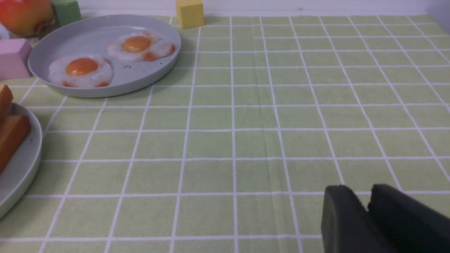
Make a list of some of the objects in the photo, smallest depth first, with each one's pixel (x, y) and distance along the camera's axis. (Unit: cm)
gray plate: [20, 172]; 28.3 cm
pink block: [14, 53]; 37.1 cm
fried egg: [84, 70]; 39.0 cm
fried egg: [144, 45]; 43.2 cm
gray plate: [92, 35]; 46.5 cm

